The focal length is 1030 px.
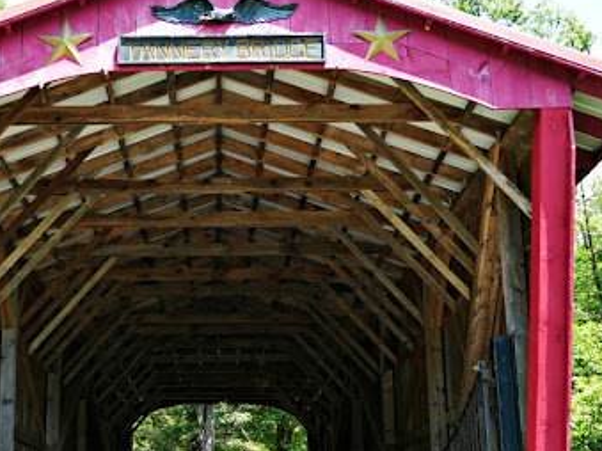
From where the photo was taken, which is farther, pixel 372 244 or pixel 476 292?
pixel 372 244

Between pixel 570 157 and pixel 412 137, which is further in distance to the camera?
pixel 412 137

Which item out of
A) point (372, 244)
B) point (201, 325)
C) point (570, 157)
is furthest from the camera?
point (201, 325)

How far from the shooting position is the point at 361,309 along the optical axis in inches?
586

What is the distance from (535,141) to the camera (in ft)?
24.0

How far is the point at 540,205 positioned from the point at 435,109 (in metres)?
1.19

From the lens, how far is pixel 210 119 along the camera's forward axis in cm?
830

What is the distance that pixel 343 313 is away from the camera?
15.1 m

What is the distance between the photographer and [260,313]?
1621 centimetres

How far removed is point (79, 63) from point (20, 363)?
17.8ft

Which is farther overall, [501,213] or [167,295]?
[167,295]

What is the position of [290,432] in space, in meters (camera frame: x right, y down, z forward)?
(-0.34, 6.78, 33.67)

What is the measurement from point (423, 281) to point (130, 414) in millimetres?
10965

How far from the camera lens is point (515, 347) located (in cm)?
770

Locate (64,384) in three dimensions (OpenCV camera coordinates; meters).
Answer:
(-3.23, 2.18, 13.85)

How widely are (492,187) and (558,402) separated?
7.03ft

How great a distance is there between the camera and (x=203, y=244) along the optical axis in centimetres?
1361

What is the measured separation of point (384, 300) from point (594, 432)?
4.56 m

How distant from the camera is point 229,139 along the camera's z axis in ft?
35.9

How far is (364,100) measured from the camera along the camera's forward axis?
9232 millimetres

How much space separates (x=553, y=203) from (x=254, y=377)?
14.5 m

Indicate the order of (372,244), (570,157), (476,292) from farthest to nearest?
(372,244)
(476,292)
(570,157)

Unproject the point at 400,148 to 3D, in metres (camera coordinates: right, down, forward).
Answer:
(0.94, -0.74, 10.09)
